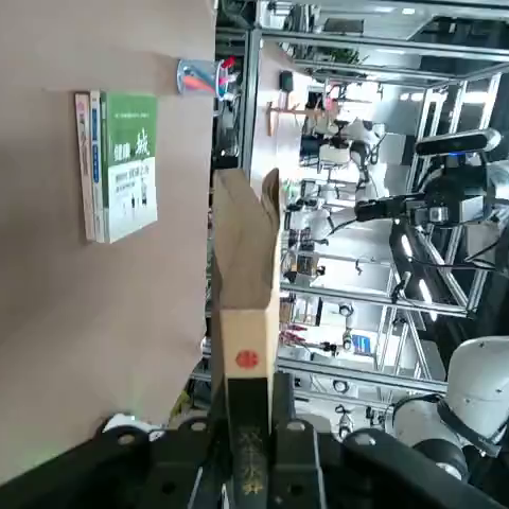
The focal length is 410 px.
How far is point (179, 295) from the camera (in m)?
1.19
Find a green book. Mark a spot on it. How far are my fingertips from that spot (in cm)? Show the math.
Where the fingertips would meet: at (259, 393), depth ≈ 15.6 cm
Green book: at (128, 116), depth ≈ 67.1 cm
Forward = object depth - fingertip depth = 67.1 - 15.6 = 51.5 cm
Right of the fingertips ≈ -24.1 cm
Down from the fingertips ≈ -28.7 cm
Total distance = sqrt(forward^2 + right^2 + down^2) = sqrt(51.5^2 + (-24.1)^2 + (-28.7)^2) = 63.7 cm
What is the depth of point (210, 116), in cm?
123.7
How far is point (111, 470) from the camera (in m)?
0.10
